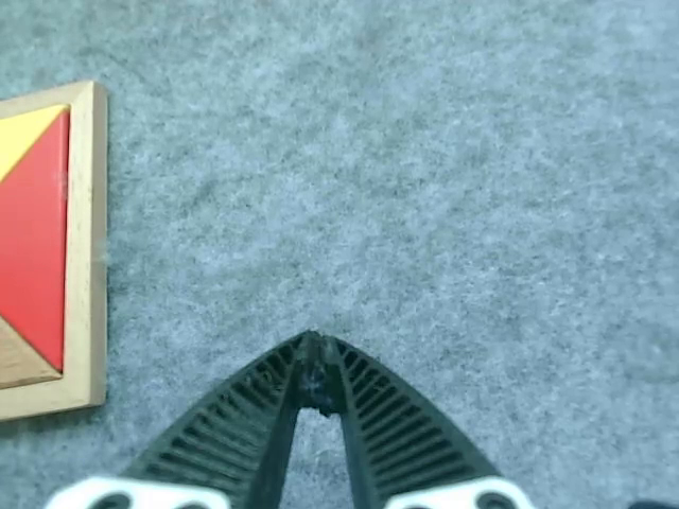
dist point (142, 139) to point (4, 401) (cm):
9.9
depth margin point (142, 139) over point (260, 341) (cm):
2.9
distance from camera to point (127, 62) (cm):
19.1
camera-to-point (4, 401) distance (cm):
15.1
